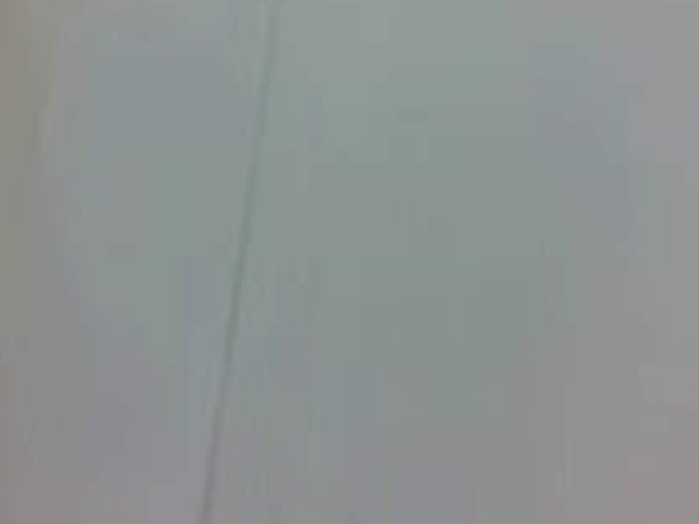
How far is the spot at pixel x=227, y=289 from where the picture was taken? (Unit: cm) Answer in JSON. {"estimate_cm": 71.5}
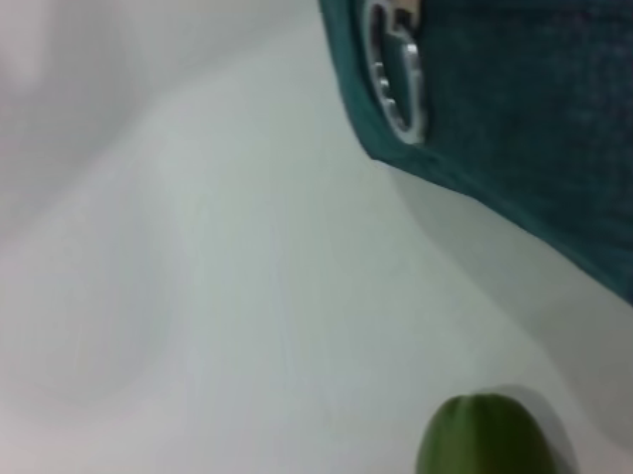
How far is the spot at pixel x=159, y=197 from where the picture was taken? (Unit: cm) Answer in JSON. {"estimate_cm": 31.0}
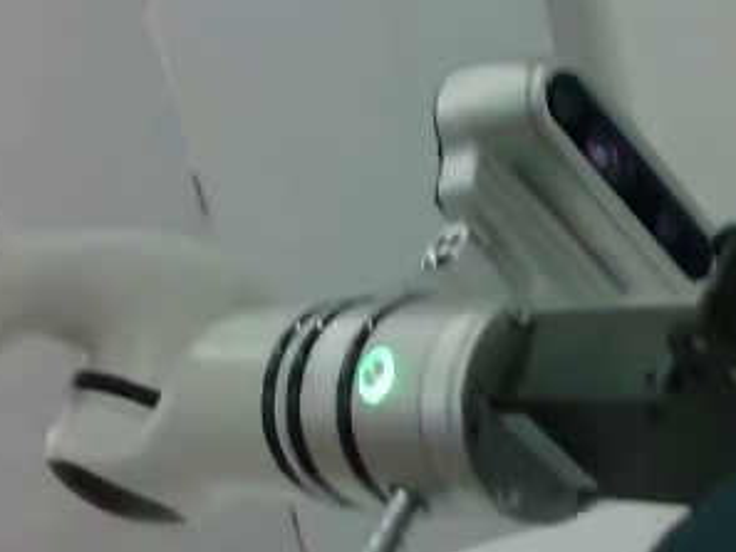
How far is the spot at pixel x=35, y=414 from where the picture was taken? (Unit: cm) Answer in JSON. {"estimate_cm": 155.4}
